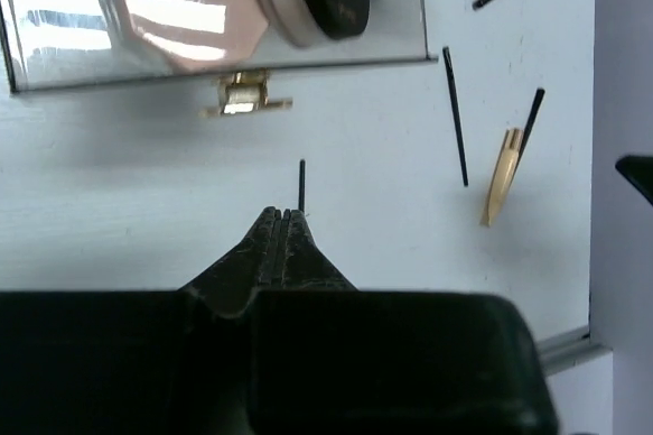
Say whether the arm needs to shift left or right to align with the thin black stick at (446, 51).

right

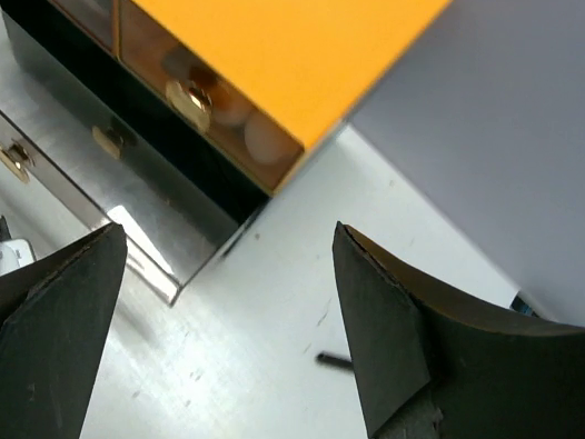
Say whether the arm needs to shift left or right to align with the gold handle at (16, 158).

left

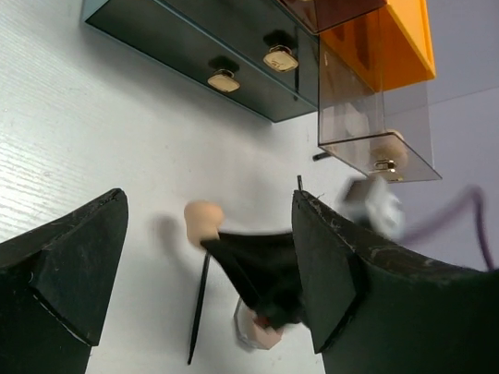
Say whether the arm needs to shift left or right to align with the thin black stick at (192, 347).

left

